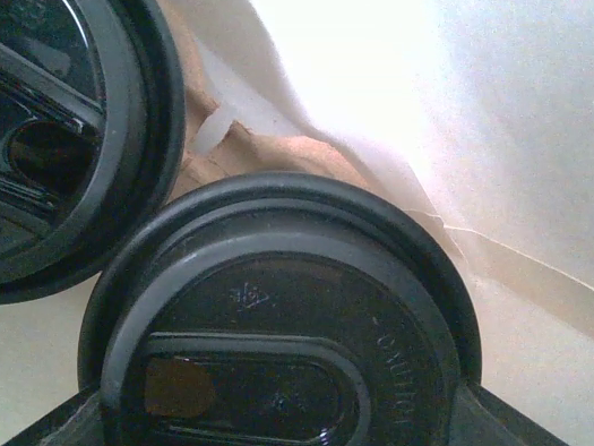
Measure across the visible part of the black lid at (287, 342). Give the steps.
Physical size ≈ 9.2 cm
Opposite edges: (80, 342), (478, 342)
Size in pixels = 478 - 80 = 398 px
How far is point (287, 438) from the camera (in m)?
0.093
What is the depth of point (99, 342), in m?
0.102
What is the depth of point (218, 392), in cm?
9.0
